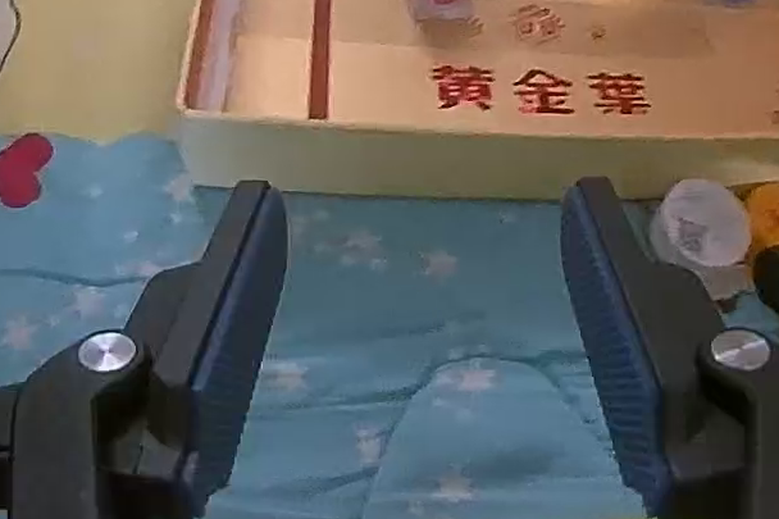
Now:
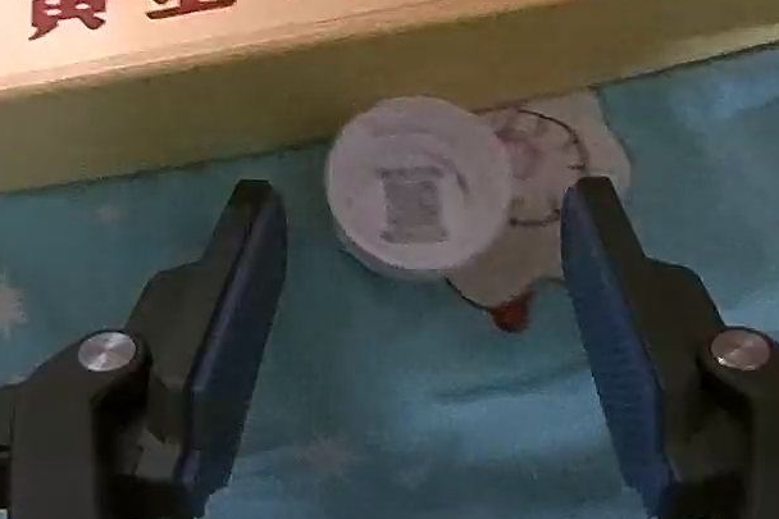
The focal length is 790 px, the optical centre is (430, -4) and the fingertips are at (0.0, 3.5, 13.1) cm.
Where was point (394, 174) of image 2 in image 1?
[676, 219]
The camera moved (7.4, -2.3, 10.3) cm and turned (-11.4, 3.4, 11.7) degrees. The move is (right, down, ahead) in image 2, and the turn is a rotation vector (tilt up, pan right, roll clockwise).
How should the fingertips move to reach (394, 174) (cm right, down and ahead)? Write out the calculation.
Same point in image 1: (676, 219)
Lens distortion: too large to triangulate
Estimated depth ≈ 13.0 cm
Right of the camera = (x - centre x) × depth / focal length = (394 - 430) × 13.0 / 790 = -0.6 cm
Down from the camera = (y - centre y) × depth / focal length = (174 - (-4)) × 13.0 / 790 = 2.9 cm
From the fingertips = (right, down, depth) - fingertips = (-0.6, 2.9, 13.0) - (0.0, 3.5, 13.1) = (-0.6, -0.6, -0.1) cm
Between the fingers? yes
